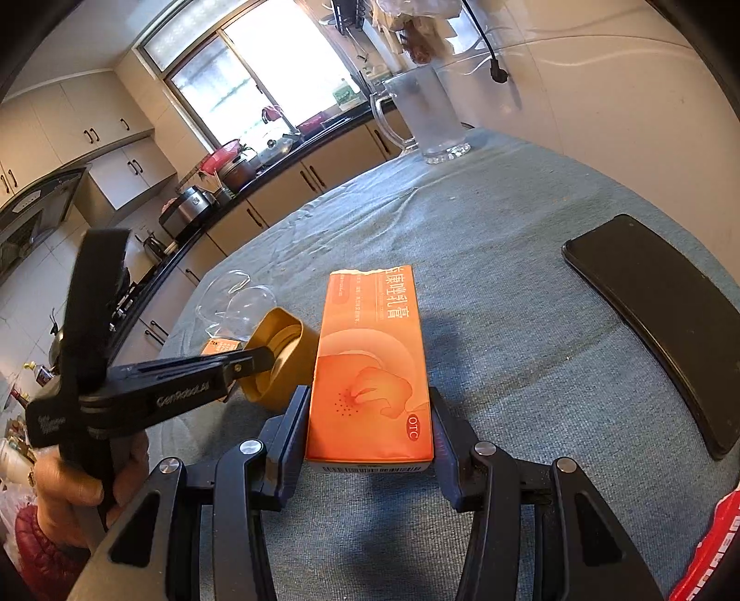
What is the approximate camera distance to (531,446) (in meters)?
0.10

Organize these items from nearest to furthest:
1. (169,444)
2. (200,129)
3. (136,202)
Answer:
(169,444)
(136,202)
(200,129)

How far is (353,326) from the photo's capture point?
129mm

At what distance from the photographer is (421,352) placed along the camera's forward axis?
4.55 inches

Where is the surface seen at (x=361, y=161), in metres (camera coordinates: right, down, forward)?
(-0.016, -0.780, 1.250)

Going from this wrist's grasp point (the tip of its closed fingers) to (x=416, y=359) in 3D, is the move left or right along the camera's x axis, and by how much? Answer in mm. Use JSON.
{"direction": "right", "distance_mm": 20}

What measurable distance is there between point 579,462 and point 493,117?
0.82 meters

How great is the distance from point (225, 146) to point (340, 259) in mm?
1819

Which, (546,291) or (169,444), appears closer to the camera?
(546,291)

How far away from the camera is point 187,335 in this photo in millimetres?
403

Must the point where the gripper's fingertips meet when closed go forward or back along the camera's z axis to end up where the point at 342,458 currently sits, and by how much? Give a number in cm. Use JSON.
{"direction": "back", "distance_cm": 3.7}

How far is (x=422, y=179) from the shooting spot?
34.0cm

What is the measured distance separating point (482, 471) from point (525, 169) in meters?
0.31

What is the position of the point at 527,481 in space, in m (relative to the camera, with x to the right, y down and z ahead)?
(0.047, 0.047, 0.062)

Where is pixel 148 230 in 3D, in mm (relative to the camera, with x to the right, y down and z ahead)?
(-1592, -648, 1561)

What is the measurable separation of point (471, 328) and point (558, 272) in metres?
0.07

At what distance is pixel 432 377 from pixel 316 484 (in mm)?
88

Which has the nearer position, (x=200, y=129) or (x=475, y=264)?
(x=475, y=264)

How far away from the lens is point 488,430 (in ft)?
0.37

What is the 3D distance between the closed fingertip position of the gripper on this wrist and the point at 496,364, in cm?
6.8

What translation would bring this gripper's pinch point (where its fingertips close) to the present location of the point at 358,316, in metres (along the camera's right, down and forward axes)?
(-0.004, -0.037, 0.003)

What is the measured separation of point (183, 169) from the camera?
63.40 inches

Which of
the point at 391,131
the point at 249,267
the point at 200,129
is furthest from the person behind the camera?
the point at 200,129

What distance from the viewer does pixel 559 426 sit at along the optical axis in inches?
3.76

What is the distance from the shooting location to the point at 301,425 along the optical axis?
3.76 inches
